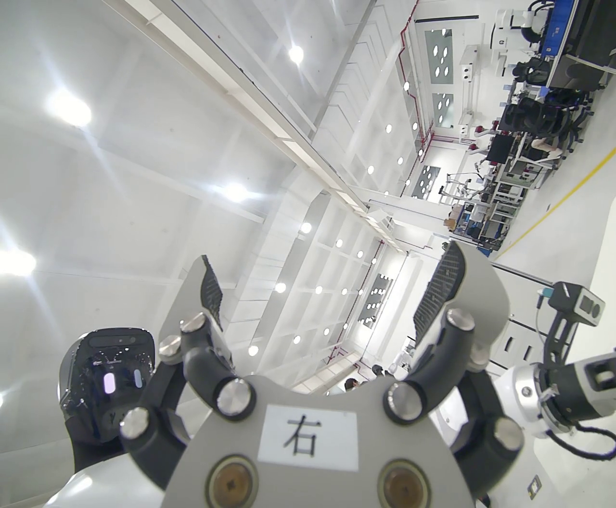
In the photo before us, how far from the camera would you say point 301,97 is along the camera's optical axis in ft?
15.03

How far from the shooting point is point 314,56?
4529 mm

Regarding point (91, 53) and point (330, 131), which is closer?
point (91, 53)

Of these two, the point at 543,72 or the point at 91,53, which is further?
the point at 543,72

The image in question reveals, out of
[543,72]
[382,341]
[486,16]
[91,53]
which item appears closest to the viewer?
[91,53]

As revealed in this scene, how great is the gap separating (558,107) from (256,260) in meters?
5.29

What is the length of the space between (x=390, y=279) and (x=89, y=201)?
7522 millimetres

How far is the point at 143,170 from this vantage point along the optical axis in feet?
10.13

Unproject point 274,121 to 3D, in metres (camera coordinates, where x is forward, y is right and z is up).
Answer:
(3.575, -0.659, 1.896)

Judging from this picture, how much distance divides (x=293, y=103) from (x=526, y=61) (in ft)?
12.51

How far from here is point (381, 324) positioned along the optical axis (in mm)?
7447

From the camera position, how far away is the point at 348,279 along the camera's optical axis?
699.2 cm

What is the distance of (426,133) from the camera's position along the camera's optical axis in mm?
7682

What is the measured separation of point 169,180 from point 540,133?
220.13 inches

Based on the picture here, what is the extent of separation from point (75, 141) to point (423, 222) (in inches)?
253.10

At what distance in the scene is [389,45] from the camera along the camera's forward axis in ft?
17.45

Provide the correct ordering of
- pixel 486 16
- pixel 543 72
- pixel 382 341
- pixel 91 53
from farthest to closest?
1. pixel 382 341
2. pixel 486 16
3. pixel 543 72
4. pixel 91 53

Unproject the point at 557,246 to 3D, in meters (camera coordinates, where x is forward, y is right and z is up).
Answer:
(2.630, 2.867, -0.052)

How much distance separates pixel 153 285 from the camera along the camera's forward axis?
367.0cm

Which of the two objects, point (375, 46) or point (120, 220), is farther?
point (375, 46)

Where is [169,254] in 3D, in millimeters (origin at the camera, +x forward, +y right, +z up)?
(3710, -2463, -212)

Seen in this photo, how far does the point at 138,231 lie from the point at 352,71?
17.007ft

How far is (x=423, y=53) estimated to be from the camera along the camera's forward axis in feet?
21.01
